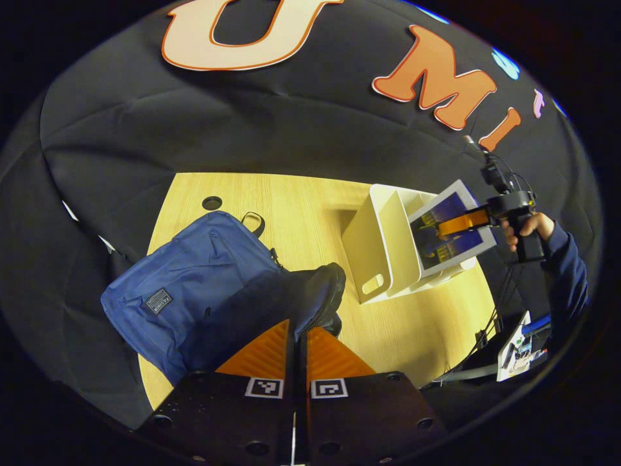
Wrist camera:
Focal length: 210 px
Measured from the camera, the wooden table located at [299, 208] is 60.7 cm away.
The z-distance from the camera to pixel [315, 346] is 10.3 cm.
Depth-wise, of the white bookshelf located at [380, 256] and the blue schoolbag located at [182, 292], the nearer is the blue schoolbag.
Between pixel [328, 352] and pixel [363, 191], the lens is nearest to pixel [328, 352].
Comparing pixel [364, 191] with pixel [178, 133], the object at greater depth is pixel [364, 191].
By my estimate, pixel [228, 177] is 59.7 cm from the camera.
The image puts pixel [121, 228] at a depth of 49.9 cm.
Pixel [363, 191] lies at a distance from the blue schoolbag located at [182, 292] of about 68.8 cm.
